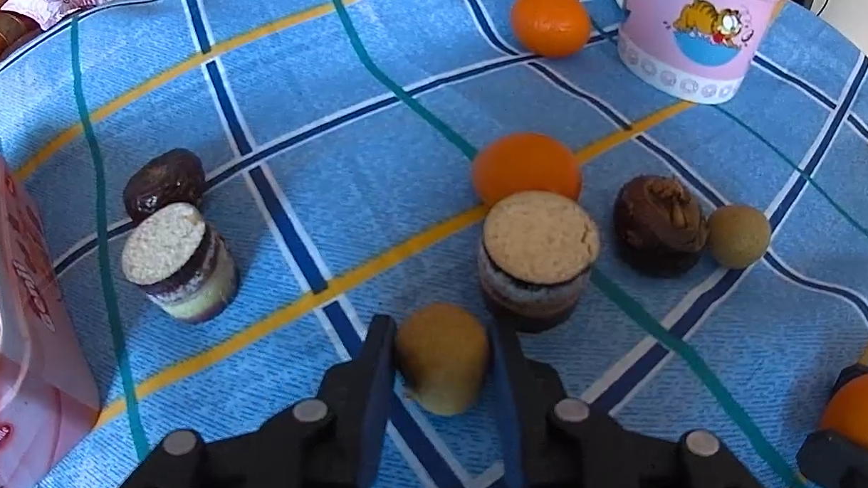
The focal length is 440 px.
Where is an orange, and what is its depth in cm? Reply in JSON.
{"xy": [515, 164], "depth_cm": 14.3}
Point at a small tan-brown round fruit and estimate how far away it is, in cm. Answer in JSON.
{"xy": [443, 343], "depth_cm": 10.7}
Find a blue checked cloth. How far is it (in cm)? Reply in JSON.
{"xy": [337, 71], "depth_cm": 21.9}
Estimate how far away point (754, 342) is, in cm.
11.6
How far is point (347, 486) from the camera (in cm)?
6.5
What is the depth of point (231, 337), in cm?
12.6
